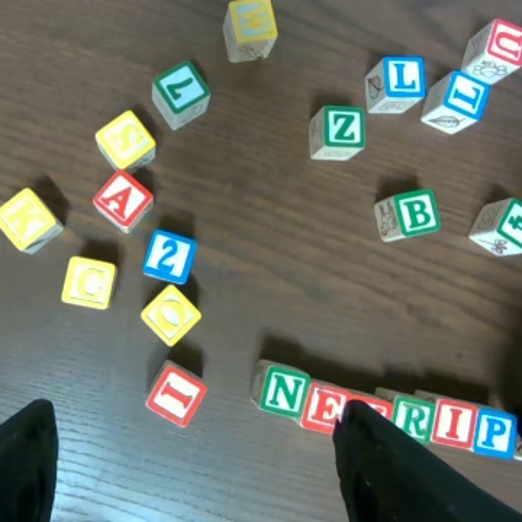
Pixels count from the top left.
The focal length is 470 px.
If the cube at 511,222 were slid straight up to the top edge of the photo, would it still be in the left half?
no
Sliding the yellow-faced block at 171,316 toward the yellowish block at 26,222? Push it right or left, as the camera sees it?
left
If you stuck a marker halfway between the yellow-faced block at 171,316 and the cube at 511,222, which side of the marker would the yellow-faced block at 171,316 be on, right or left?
left
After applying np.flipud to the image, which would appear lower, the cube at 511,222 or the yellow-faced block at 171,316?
the cube
